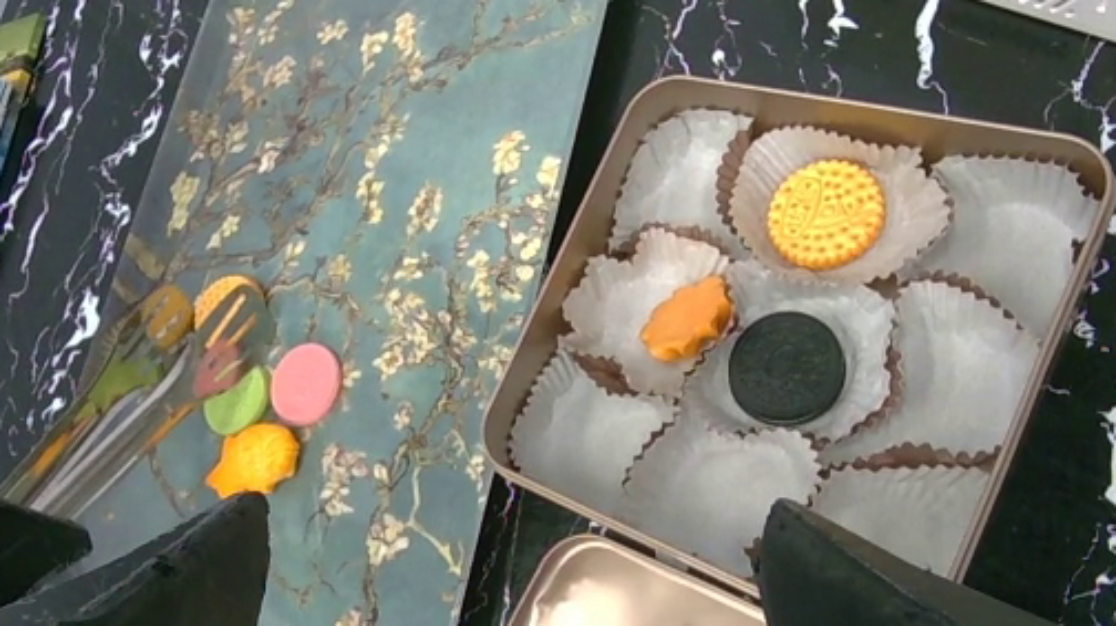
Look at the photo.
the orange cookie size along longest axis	4.1cm
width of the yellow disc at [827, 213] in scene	4.6cm
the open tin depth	30.1cm
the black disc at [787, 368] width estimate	4.6cm
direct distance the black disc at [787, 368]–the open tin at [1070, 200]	11.3cm
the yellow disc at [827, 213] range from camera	35.8cm
